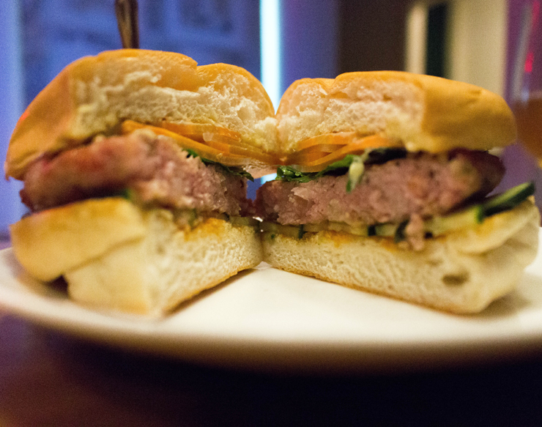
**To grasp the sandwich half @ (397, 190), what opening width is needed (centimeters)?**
9.1 cm.

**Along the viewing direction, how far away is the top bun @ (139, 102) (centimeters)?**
13.6 cm.

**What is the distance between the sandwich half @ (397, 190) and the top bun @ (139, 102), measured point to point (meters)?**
0.089 m.

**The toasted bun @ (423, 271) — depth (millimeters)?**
132 mm.

